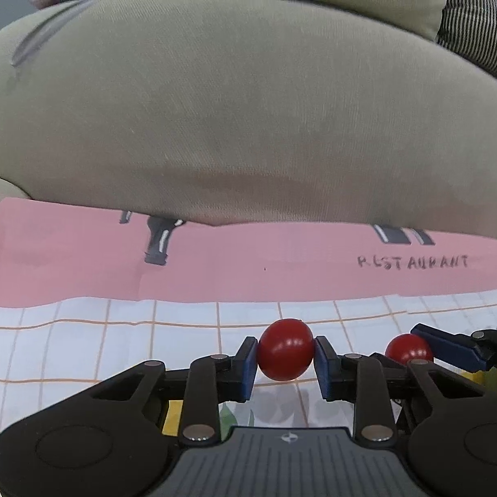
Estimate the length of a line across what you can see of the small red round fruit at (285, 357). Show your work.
Real size ≈ 3.0 cm
Endpoints: (285, 318), (285, 381)
Apparent size = 381 − 318 = 63 px
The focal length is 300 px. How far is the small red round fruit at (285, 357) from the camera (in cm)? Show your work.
Distance = focal length × real size ÷ apparent size = 300 × 3.0 ÷ 63 = 14.3 cm
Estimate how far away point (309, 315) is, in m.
0.242
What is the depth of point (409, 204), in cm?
37.4
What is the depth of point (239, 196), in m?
0.326
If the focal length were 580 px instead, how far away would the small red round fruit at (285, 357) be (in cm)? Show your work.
Distance = focal length × real size ÷ apparent size = 580 × 3.0 ÷ 63 = 27.6 cm
